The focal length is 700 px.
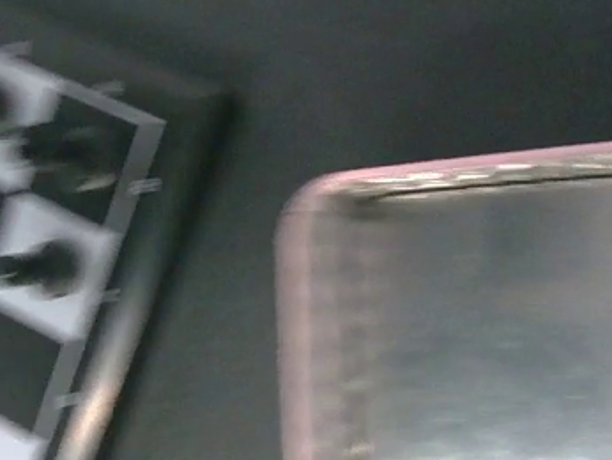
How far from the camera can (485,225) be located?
0.560 feet

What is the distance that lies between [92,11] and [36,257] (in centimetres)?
7.4

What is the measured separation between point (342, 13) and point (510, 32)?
44mm

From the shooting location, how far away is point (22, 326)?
0.198 meters

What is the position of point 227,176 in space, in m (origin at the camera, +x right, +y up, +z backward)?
(-0.021, 0.015, -0.196)

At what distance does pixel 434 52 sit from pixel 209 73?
2.46 inches

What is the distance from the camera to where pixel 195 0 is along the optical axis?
20.1cm

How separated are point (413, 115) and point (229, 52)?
5.5 cm

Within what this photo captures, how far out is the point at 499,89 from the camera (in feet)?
0.569

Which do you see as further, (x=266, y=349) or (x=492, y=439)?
(x=266, y=349)

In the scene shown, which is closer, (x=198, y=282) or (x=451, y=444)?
(x=451, y=444)

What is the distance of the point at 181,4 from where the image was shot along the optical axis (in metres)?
0.203

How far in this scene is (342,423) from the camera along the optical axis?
180 millimetres

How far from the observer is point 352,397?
180 millimetres

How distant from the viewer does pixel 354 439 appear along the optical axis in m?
0.179

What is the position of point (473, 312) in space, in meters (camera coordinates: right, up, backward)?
(0.042, -0.021, -0.171)

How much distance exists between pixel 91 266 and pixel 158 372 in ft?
0.117

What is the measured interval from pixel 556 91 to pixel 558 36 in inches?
0.53

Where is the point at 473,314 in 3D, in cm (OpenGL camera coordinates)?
(4.2, -2.1, -17.0)

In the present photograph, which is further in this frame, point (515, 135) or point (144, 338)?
point (144, 338)

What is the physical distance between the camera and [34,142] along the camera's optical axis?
0.180 metres
